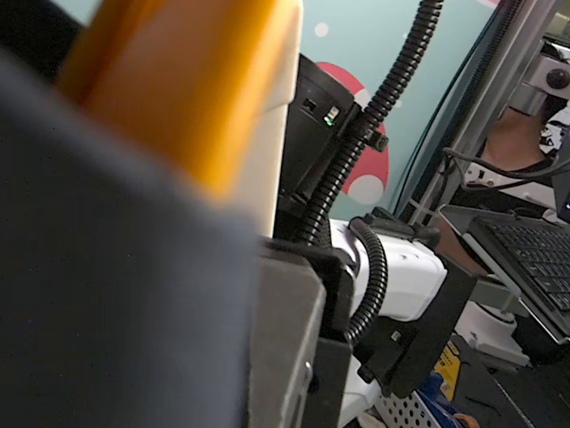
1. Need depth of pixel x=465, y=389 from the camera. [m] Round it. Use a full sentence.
The distance between the lens and pixel x=465, y=389 is 1.02 m.
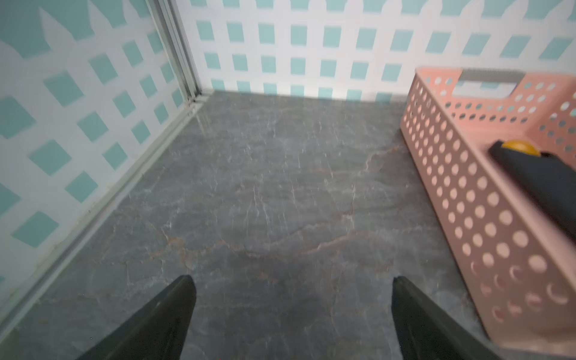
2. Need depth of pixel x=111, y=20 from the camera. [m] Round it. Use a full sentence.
The distance between the lens and pixel x=111, y=20 is 0.29 m.
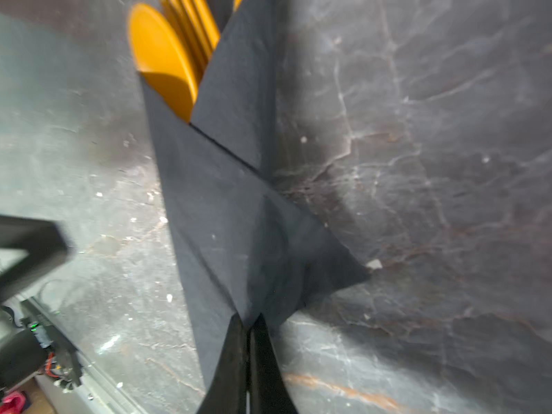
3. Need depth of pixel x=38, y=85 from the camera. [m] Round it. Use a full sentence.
The distance between the lens and pixel x=38, y=85 is 0.16 m.
